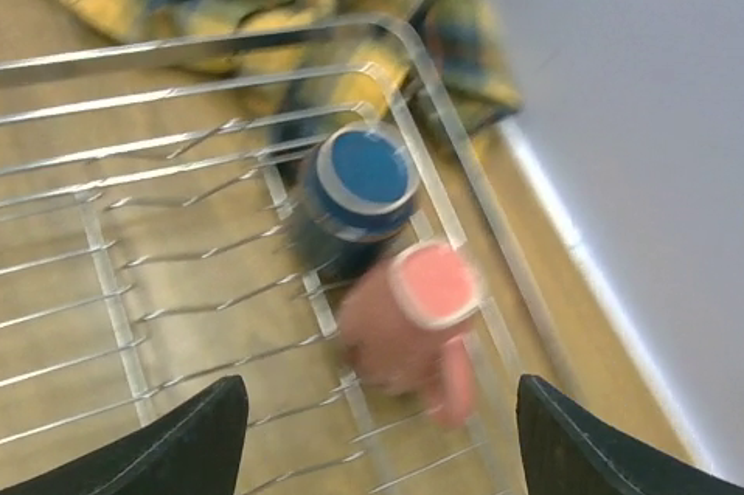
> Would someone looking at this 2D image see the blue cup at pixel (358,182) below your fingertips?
no
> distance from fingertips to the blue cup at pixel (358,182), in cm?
about 17.7 centimetres
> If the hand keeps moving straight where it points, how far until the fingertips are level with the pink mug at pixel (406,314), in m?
about 0.100 metres
